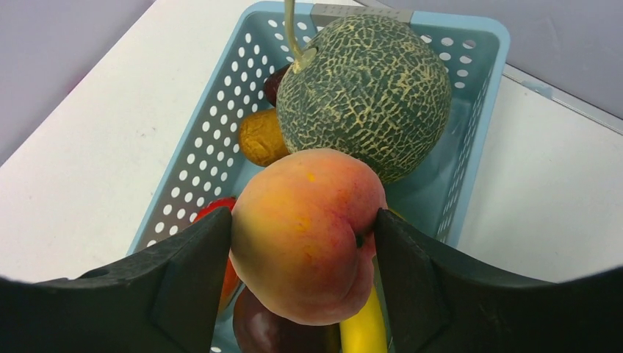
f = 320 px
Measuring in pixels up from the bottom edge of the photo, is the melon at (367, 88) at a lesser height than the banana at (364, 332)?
no
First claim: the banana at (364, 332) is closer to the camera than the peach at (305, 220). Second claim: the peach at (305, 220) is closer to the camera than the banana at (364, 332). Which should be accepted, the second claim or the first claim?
the second claim
